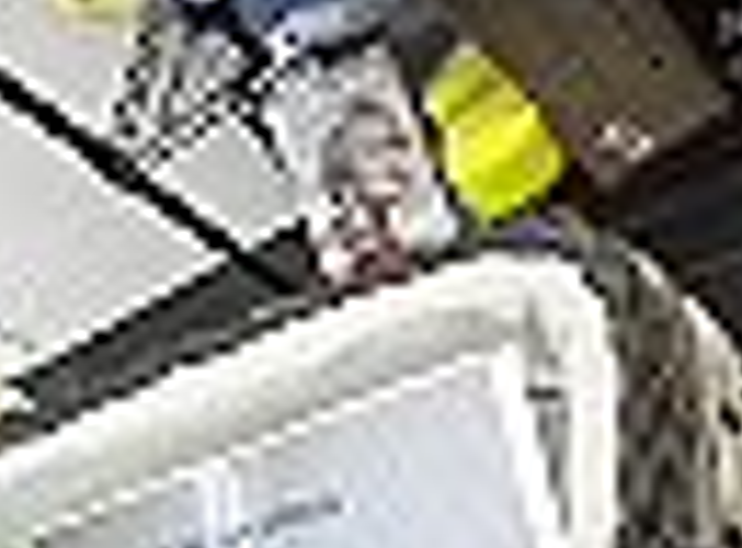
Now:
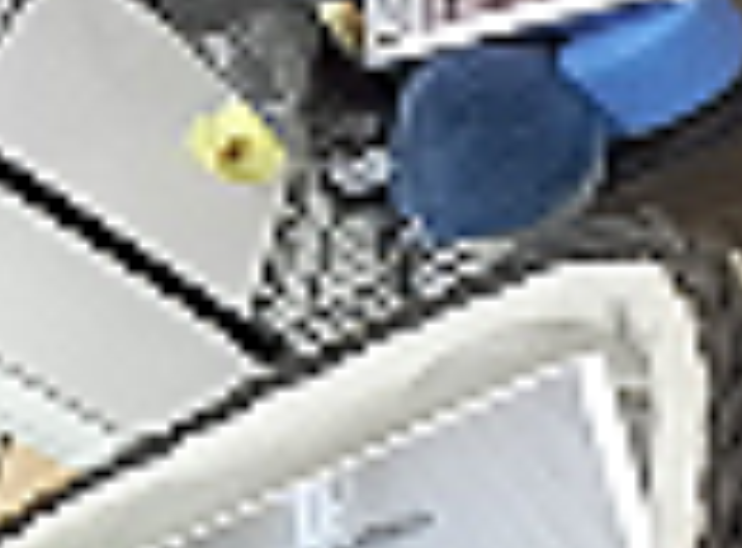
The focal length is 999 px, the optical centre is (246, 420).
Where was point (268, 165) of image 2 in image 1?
out of view
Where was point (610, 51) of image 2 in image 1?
out of view
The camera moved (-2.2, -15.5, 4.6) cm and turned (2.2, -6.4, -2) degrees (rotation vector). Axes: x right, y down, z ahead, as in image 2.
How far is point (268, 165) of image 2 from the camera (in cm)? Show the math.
Same point in image 1: out of view, so can't triangulate
Depth by eye ≈ 110.7 cm
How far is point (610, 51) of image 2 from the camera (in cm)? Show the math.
Same point in image 1: out of view, so can't triangulate
Depth by eye ≈ 68.0 cm
